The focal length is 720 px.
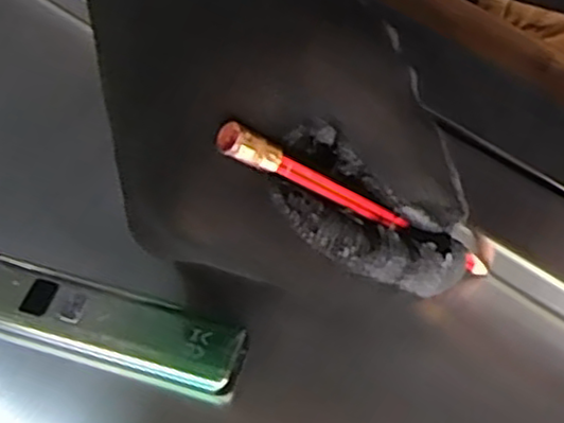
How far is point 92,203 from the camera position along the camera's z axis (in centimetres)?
29.0

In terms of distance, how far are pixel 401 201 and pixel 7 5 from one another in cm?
22.9

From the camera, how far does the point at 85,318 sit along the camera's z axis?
0.239 m

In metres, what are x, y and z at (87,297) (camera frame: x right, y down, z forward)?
(-0.062, 0.028, 0.242)

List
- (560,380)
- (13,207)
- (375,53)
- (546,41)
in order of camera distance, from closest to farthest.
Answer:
(375,53) < (560,380) < (13,207) < (546,41)

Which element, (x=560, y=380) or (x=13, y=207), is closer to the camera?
(x=560, y=380)

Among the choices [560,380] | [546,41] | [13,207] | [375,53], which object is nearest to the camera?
[375,53]

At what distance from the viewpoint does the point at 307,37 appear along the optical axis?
178 mm

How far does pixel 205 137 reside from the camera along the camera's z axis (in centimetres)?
17.1

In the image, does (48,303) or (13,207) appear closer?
(48,303)

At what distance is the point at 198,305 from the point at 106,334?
0.105ft

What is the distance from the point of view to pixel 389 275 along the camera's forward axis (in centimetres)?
19.4

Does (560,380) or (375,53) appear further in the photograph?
(560,380)

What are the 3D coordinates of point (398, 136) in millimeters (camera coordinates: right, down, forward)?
(31, -20, 188)

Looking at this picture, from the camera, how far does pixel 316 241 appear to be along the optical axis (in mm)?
181

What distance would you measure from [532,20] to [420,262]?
0.257 meters

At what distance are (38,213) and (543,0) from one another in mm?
285

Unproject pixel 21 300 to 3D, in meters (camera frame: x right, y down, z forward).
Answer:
(-0.082, 0.029, 0.244)

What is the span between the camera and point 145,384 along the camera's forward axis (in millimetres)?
237

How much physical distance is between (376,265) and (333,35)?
2.37 inches

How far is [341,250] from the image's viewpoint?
18.4cm

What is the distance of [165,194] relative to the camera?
180 mm
